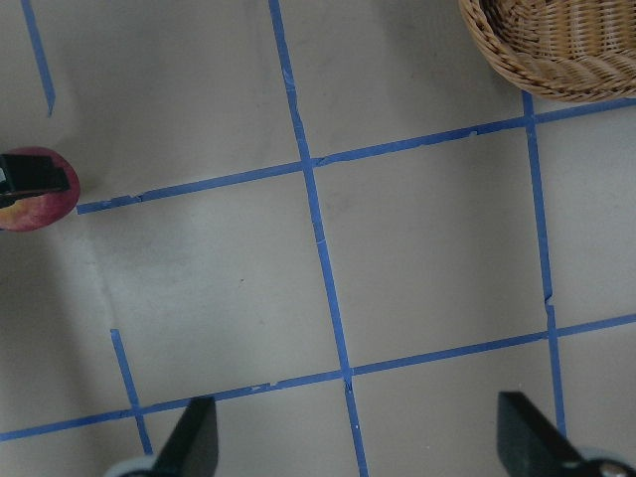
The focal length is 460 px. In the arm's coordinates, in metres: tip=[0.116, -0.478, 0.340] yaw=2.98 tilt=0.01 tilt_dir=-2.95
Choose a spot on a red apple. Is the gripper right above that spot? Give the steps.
Red apple: pixel (32, 213)
Going straight down, the gripper lands at: (330, 257)
Error right in the picture ≈ -0.271 m
Error up in the picture ≈ 0.060 m
Picture right, in the arm's axes = (cos(yaw), sin(yaw)) = (cos(2.98), sin(2.98)) = (-0.987, 0.161)
Picture up, in the arm's axes = (-sin(yaw), cos(yaw)) = (-0.161, -0.987)
Move = error right * picture right + error up * picture up = -0.271 * (-0.987, 0.161) + 0.060 * (-0.161, -0.987) = (0.258, -0.103) m
New position = tip + move = (0.116, -0.478) + (0.258, -0.103) = (0.374, -0.581) m
Length of the move = sqrt(0.258^2 + (-0.103)^2) = 0.278 m
Lined up (within 0.02 m)? 0.278 >= 0.02, so no
